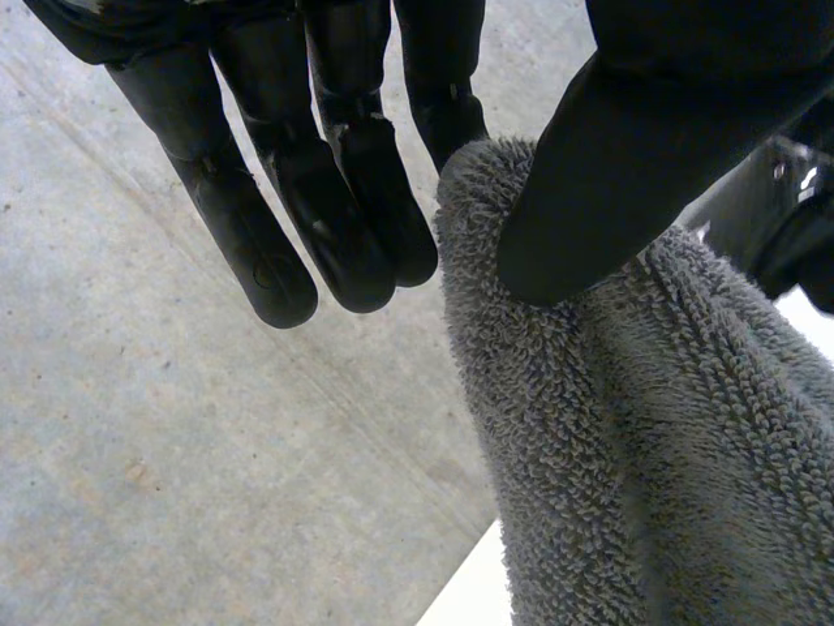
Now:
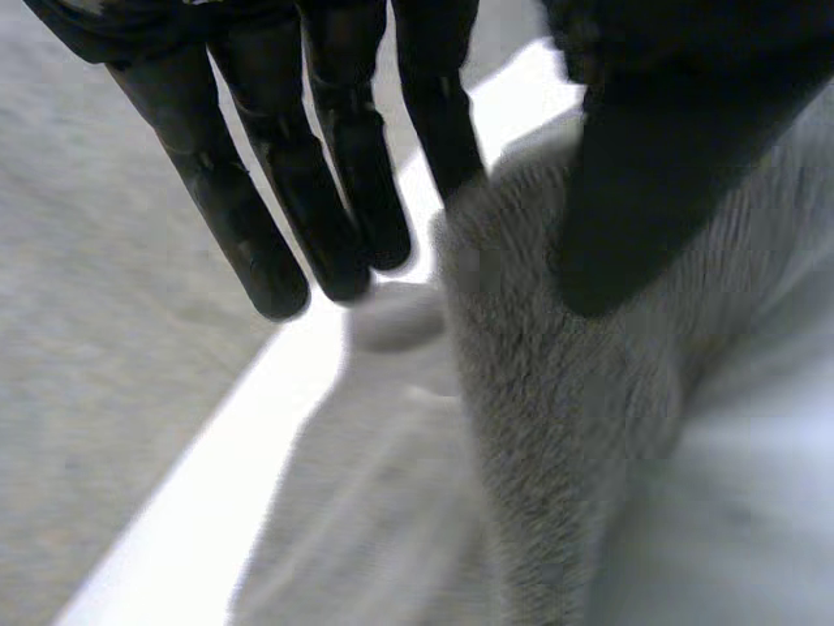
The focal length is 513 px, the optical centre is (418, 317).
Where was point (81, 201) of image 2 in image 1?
[359, 367]
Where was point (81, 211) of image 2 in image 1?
[358, 376]
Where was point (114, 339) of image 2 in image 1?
[372, 493]
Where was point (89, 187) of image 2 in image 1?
[366, 355]
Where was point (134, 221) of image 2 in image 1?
[397, 384]
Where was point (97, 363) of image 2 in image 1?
[357, 514]
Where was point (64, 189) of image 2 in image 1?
[348, 358]
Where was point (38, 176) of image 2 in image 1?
[331, 347]
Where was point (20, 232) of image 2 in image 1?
[314, 394]
